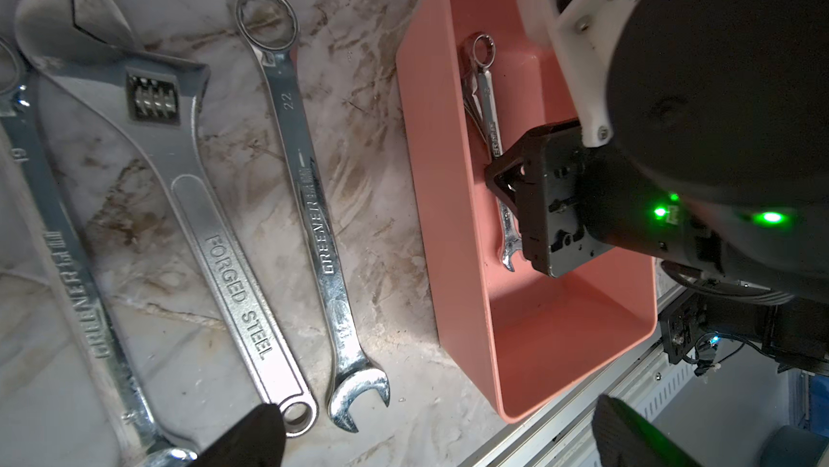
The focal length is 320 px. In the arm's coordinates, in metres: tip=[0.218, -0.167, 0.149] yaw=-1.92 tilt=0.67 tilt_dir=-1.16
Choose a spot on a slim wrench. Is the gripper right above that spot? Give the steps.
Slim wrench: pixel (151, 455)
Where the gripper would land: (338, 309)
Error right in the image ≈ -0.098 m
Error up in the image ≈ -0.062 m
Image right, in the arm's axes = (cos(yaw), sin(yaw)) = (cos(-1.92), sin(-1.92)) = (-0.342, -0.940)
Image up, in the arm's axes = (-sin(yaw), cos(yaw)) = (0.940, -0.342)
Move = error right × image right + error up × image up = -0.098 × (-0.342, -0.940) + (-0.062) × (0.940, -0.342) = (-0.025, 0.113) m
Target = tip + move = (0.218, -0.167) + (-0.025, 0.113) = (0.193, -0.054) m
Distance to move = √((-0.025)² + 0.113²) = 0.116 m
Lined up (within 0.02 m)? 0.116 ≥ 0.02, so no
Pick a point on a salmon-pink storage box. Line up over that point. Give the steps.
Salmon-pink storage box: pixel (529, 331)
Where the gripper would land: (338, 309)
Error right in the image ≈ 0.151 m
Error up in the image ≈ -0.033 m
Image right, in the arm's axes = (cos(yaw), sin(yaw)) = (cos(-1.92), sin(-1.92)) = (-0.342, -0.940)
Image up, in the arm's axes = (-sin(yaw), cos(yaw)) = (0.940, -0.342)
Move = error right × image right + error up × image up = 0.151 × (-0.342, -0.940) + (-0.033) × (0.940, -0.342) = (-0.083, -0.131) m
Target = tip + move = (0.218, -0.167) + (-0.083, -0.131) = (0.135, -0.298) m
Distance to move = √((-0.083)² + (-0.131)²) = 0.155 m
Already lined up (within 0.02 m)? 0.155 ≥ 0.02, so no
